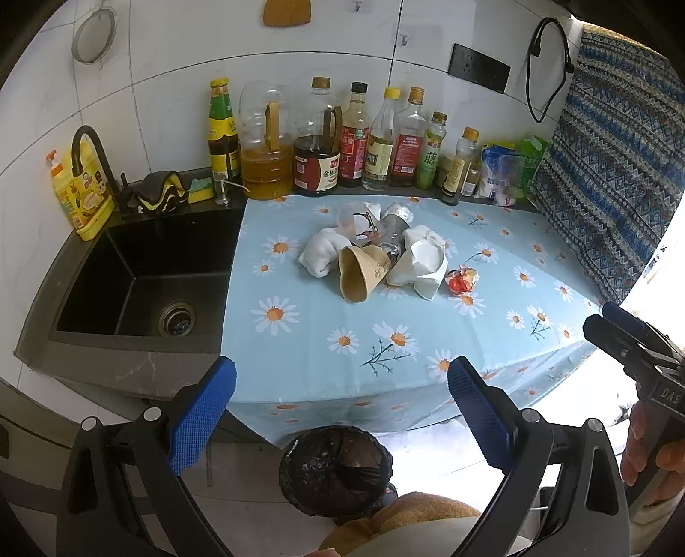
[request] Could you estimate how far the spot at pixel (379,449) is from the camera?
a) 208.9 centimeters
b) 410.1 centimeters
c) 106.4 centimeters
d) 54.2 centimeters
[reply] d) 54.2 centimeters
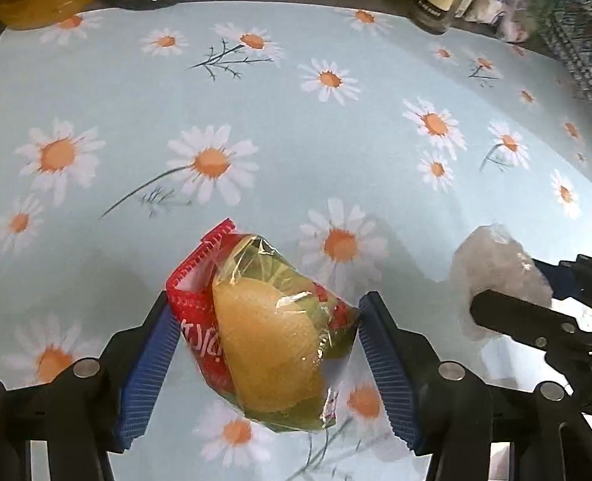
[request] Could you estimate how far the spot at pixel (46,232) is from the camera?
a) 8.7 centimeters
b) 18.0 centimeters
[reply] b) 18.0 centimeters
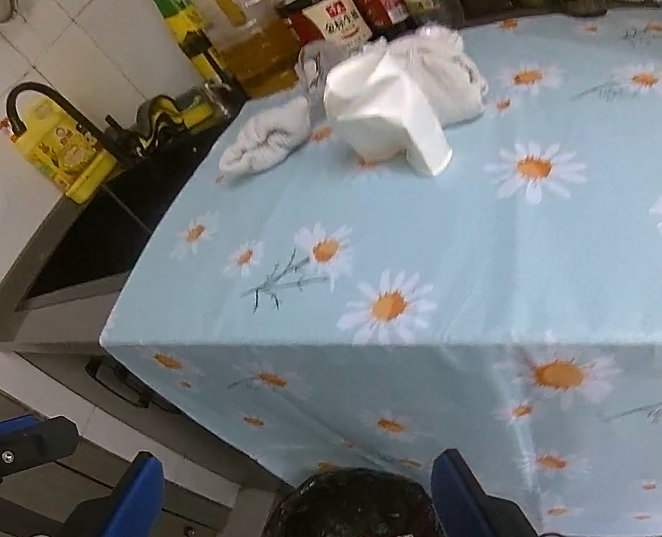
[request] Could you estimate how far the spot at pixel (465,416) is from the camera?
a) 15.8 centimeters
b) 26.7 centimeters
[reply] b) 26.7 centimeters
